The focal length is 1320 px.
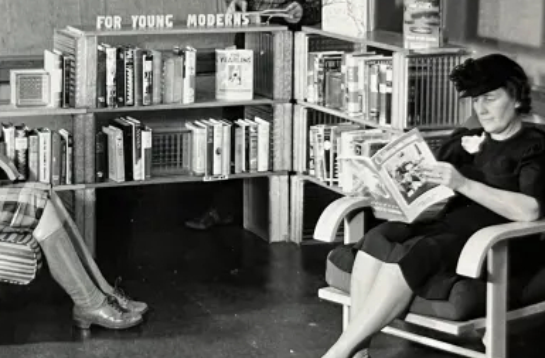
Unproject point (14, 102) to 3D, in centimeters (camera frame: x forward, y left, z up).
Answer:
(680, 134, 40)

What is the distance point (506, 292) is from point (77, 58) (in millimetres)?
2810

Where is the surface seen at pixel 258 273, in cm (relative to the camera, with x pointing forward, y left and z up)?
(667, 7, -48)

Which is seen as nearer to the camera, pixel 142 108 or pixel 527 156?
pixel 527 156

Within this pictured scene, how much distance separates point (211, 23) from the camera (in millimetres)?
7113

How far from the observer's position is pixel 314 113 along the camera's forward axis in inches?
290

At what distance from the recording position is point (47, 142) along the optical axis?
6844mm

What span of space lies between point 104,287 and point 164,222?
1.93 m

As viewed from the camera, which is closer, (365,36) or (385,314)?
(385,314)

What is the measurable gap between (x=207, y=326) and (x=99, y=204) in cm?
204

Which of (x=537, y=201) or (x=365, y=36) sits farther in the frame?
(x=365, y=36)

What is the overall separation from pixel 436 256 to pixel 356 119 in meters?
1.87

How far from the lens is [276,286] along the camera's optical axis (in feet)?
21.1

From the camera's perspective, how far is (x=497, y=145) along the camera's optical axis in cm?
514

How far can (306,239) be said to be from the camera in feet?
24.1

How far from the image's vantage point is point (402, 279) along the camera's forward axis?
4823 mm

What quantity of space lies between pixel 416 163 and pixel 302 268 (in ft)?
6.42

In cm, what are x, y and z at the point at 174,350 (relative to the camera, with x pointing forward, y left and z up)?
(547, 41, -71)

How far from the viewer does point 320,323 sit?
5872mm

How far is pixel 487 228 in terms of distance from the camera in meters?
4.92

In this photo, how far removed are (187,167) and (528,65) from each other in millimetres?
1923
